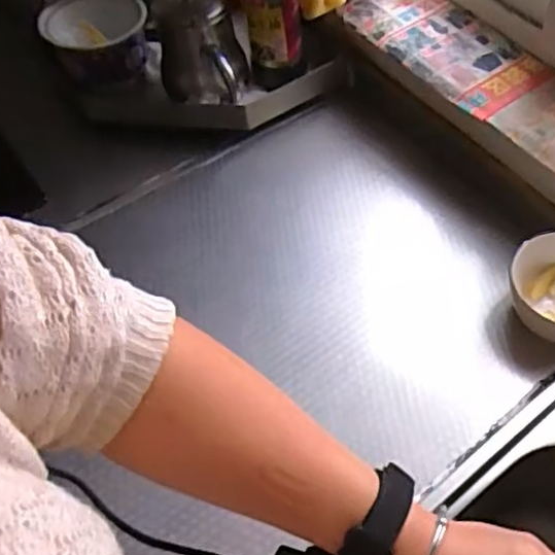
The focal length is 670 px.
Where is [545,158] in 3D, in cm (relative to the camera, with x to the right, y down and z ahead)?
(27.7, -12.4, 65.4)

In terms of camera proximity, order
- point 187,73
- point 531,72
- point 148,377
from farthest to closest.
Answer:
point 187,73, point 531,72, point 148,377

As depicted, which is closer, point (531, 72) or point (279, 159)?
point (531, 72)

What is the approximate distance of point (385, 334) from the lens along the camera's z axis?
70.2 centimetres

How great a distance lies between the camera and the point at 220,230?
0.797 meters

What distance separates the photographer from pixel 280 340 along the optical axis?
2.269ft

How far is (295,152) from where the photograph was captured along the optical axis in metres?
0.857

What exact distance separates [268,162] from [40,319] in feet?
1.891

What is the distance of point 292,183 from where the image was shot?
32.37 inches

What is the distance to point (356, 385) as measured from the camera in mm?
662

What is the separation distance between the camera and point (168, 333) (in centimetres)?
37.0

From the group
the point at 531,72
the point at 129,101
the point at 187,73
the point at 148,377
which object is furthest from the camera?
the point at 129,101

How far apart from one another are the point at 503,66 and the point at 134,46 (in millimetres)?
444

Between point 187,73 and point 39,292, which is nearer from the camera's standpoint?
point 39,292

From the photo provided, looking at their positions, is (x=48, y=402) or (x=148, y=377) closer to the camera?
(x=48, y=402)

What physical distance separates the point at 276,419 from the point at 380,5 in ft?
2.042

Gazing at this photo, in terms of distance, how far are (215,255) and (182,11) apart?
0.281m

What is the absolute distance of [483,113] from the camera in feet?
2.287

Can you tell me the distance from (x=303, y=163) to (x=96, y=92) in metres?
0.304

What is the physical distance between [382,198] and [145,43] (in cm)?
38.0

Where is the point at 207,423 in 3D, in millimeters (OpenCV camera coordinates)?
(-35, 77, 370)

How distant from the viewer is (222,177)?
845mm

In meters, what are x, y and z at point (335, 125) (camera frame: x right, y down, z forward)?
(0.077, -0.202, 0.868)
